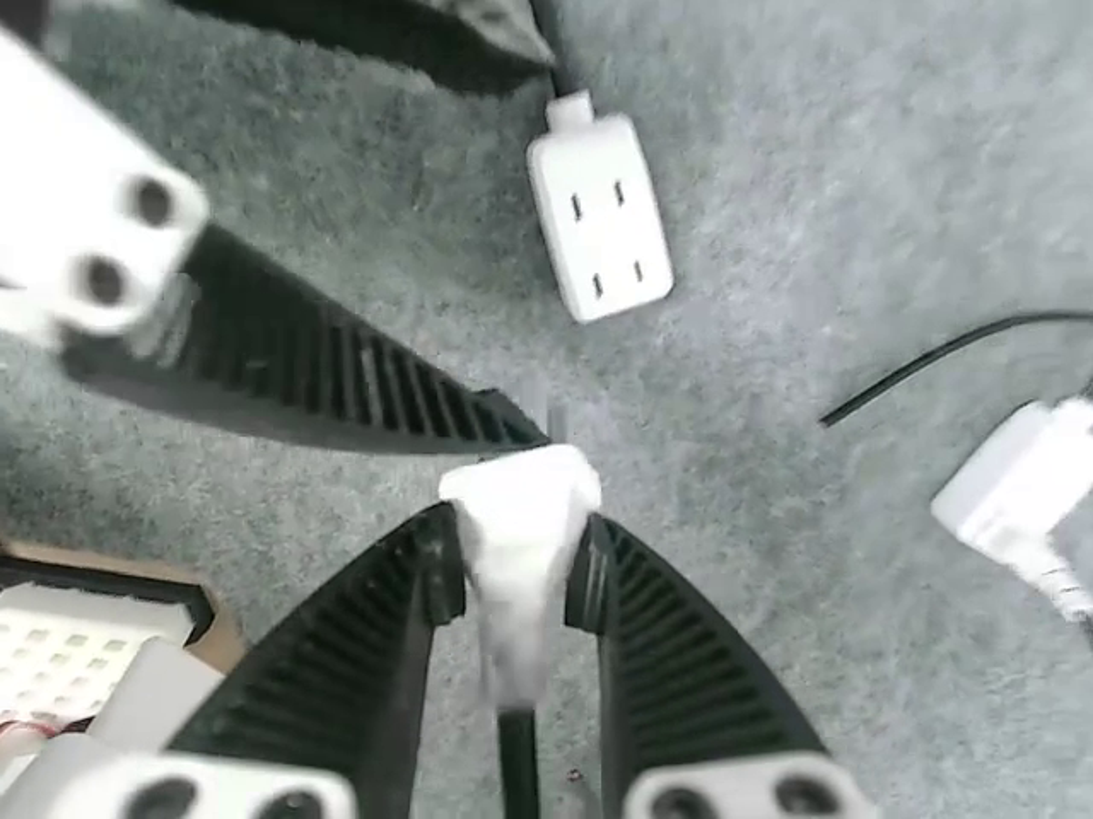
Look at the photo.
[request] Which is closer: the outlet socket located at (596,212), the white plug located at (516,490)? Answer in a sentence.
[reply] I'd say the white plug.
[request] Tell me the width of the outlet socket located at (596,212) in the real world. Give it in cm. Answer in a sentence.
[reply] That'd be about 3.1 cm.
[request] Tell me how long the outlet socket located at (596,212) is, end to end. Give it in cm. Tell me briefly.
[reply] close to 5.8 cm
